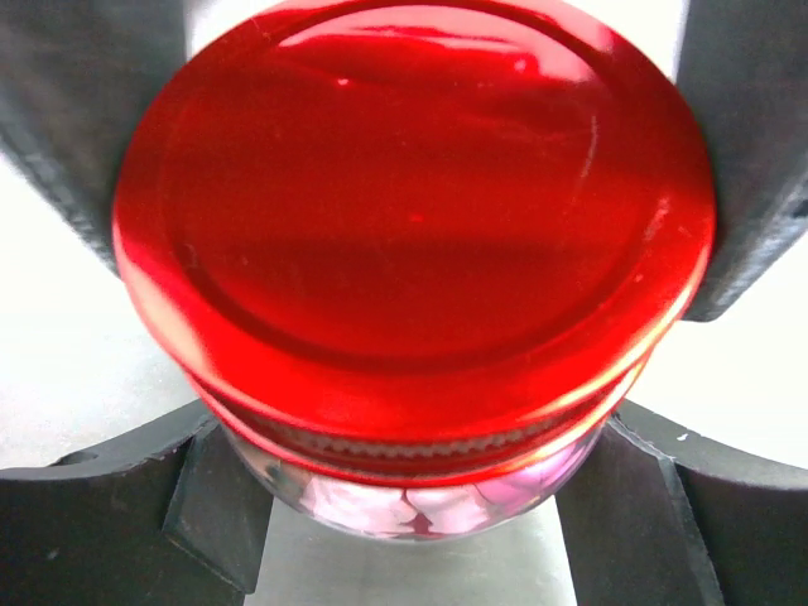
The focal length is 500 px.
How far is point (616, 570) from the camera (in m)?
0.089
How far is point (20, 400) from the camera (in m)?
0.173
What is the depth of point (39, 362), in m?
0.179
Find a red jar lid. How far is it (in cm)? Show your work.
Location: (419, 226)
Endpoints: (115, 237), (711, 237)
Size in the image = 711 − 115 = 596 px
Physical size ≈ 6.1 cm
Depth = focal length × physical size ÷ size in the image = 500 × 6.1 ÷ 596 = 5.1 cm
